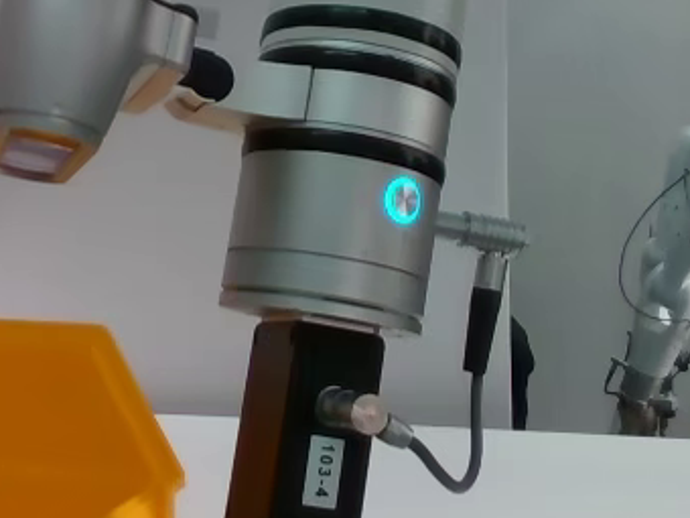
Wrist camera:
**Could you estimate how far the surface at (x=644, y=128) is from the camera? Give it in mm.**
Around 2683 millimetres.

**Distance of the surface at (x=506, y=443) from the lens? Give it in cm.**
73.3 centimetres.

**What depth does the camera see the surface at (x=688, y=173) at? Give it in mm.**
Approximately 1895 millimetres.

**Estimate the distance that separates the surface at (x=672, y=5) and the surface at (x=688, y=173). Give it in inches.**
Roughly 34.3 inches in a straight line.

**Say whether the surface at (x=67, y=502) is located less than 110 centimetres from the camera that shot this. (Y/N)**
Y

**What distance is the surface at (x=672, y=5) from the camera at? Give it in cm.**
Roughly 264.4 centimetres.

